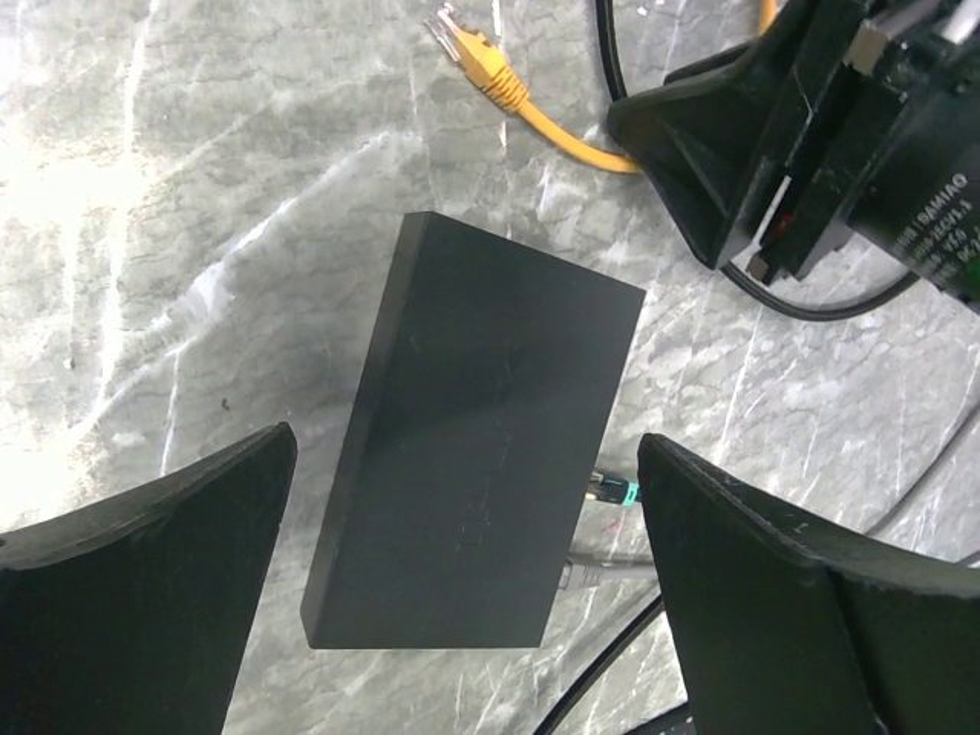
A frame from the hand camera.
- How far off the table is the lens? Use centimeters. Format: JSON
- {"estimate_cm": 21.9}
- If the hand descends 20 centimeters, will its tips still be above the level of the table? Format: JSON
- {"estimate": false}
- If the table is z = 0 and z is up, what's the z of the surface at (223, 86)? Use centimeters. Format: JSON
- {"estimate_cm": 0.0}
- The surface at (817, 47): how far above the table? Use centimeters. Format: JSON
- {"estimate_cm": 11.6}
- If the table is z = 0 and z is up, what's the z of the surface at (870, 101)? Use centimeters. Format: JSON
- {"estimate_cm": 12.4}
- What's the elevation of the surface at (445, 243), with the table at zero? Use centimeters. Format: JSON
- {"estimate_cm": 2.5}
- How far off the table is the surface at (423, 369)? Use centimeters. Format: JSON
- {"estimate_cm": 2.5}
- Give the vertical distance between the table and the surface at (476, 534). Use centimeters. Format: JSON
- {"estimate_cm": 2.6}
